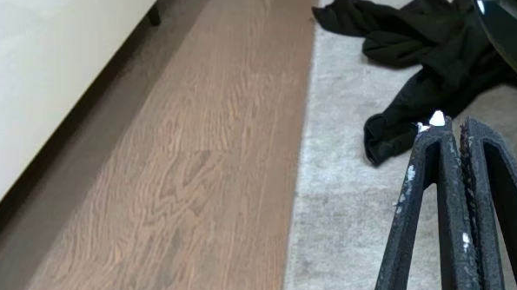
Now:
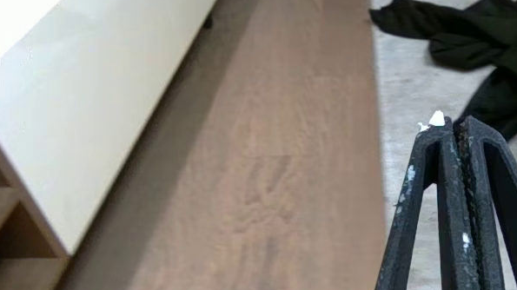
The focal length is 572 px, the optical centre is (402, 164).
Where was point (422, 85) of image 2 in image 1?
[353, 82]
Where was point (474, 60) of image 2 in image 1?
[405, 58]
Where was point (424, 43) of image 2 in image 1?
[361, 41]
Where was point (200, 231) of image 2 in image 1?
[111, 223]
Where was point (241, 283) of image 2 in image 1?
[141, 273]
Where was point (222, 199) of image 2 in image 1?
[137, 192]
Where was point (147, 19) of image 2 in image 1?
[68, 16]
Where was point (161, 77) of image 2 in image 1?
[86, 73]
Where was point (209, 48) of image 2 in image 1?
[153, 45]
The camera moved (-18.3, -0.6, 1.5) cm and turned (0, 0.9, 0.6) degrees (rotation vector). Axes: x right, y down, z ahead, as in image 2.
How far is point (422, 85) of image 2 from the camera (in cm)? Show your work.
Match in image 1: (353, 82)
Lens distortion: small
Corrected for the turn = (353, 82) rotated by (0, -0.9, -0.6) degrees = (343, 82)
Disparity in x = 343 - 422 = -79 px
Pixels from centre = 343 - 402 = -59 px
Depth = (focal length * move right - pixels from centre * move ahead) / disparity = (572 * (-18.3) - (-59) * 1.5) / (-79) = (-10467.6 - (-88.5)) / (-79) = -10379.1 / (-79) = 131.4 cm
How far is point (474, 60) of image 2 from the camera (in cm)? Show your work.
Match in image 1: (405, 58)
Lens distortion: small
Corrected for the turn = (405, 58) rotated by (0, -0.9, -0.6) degrees = (395, 58)
Disparity in x = 395 - 474 = -79 px
Pixels from centre = 395 - 402 = -7 px
Depth = (focal length * move right - pixels from centre * move ahead) / disparity = (572 * (-18.3) - (-7) * 1.5) / (-79) = (-10467.6 - (-10.5)) / (-79) = -10457.1 / (-79) = 132.4 cm
